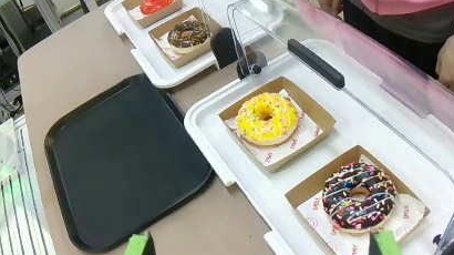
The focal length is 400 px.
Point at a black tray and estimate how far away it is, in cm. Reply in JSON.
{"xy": [126, 164], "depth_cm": 65.7}
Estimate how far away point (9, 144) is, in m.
0.95
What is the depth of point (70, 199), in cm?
63.8
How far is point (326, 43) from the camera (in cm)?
51.7
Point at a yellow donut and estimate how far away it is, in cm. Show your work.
Location: (266, 120)
Endpoints: (237, 119), (297, 119)
Size in the image = 297 - 237 = 60 px
True size ~ 9.2 cm
Distance from the camera = focal length * true size / size in the image = 400 * 9.2 / 60 = 61.3 cm
